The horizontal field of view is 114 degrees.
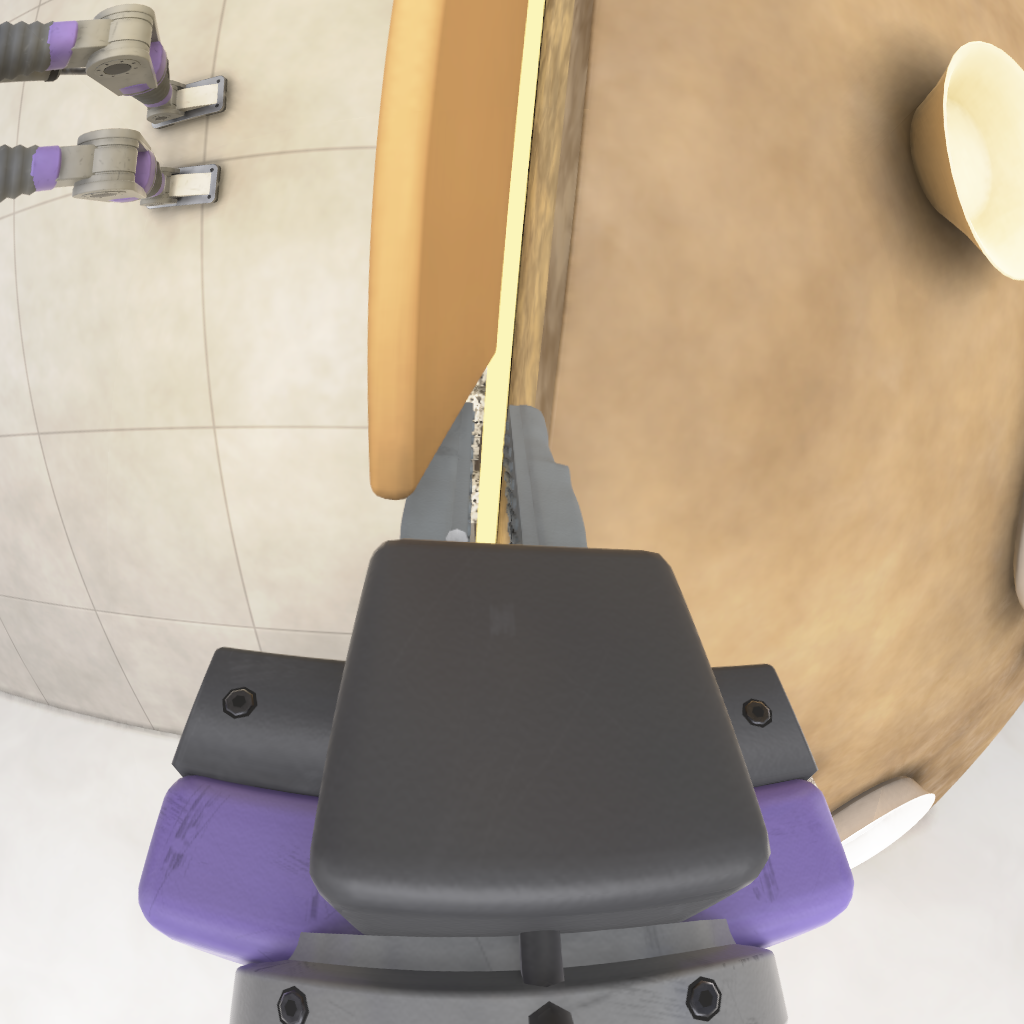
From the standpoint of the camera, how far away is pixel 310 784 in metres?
0.048

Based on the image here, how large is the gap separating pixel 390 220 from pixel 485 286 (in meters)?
0.082

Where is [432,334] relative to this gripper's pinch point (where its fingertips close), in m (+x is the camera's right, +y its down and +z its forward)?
(-0.006, -0.002, -0.084)

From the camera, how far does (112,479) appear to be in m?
1.064

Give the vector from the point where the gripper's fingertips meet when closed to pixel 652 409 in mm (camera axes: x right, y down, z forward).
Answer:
(73, -20, 67)

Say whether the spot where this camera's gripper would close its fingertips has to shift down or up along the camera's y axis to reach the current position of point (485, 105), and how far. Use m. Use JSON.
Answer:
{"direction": "up", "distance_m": 0.065}

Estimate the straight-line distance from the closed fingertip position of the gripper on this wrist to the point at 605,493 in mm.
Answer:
103

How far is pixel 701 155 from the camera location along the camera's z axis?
17.6cm

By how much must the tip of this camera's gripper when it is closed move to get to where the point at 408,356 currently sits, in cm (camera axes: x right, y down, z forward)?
(-0.8, 0.5, -9.3)

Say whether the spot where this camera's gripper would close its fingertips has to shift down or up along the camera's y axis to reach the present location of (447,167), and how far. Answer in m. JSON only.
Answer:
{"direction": "up", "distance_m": 0.029}

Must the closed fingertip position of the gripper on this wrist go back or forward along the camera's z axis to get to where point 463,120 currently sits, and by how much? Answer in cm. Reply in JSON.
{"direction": "back", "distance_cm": 9.1}

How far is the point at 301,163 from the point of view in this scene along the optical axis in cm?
80.1

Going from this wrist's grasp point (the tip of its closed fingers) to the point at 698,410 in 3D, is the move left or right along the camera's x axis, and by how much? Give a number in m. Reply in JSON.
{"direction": "right", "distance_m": 0.098}

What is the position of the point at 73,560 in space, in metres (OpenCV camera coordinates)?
(-1.327, 0.147, 1.160)

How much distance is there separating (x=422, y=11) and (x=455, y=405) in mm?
83

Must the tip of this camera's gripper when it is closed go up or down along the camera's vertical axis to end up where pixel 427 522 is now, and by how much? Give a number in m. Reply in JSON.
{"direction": "down", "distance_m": 0.030}

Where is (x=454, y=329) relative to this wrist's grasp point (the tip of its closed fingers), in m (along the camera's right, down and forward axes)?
(-0.004, -0.010, -0.064)

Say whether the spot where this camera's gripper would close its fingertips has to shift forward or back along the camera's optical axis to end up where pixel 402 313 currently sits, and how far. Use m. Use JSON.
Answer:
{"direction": "back", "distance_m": 0.097}

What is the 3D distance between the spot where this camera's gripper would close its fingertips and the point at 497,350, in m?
0.426

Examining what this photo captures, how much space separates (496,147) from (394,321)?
9.0 centimetres
